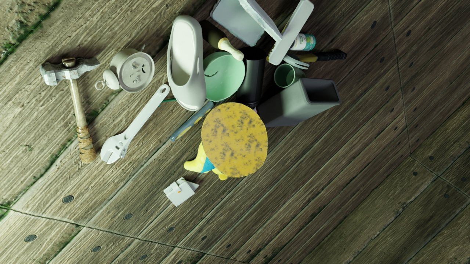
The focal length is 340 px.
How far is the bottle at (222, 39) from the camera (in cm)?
85.5
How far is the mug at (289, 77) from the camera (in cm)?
118.1
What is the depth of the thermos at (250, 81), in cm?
107.2
